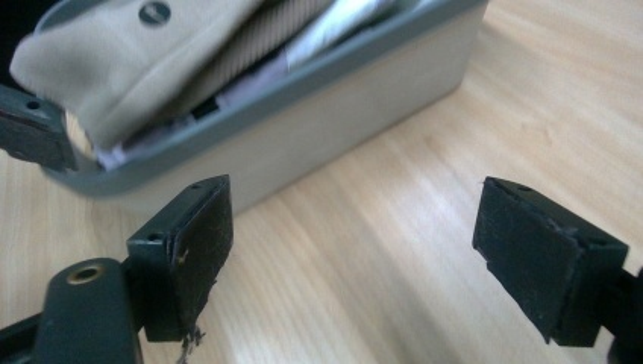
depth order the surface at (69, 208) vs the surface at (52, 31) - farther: The surface at (69, 208)
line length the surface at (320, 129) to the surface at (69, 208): 20.5 centimetres
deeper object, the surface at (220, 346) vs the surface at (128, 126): The surface at (220, 346)
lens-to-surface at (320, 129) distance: 19.2 centimetres
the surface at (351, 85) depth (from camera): 17.4 centimetres
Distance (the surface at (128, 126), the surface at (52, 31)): 5.6 centimetres
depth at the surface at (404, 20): 15.8 centimetres
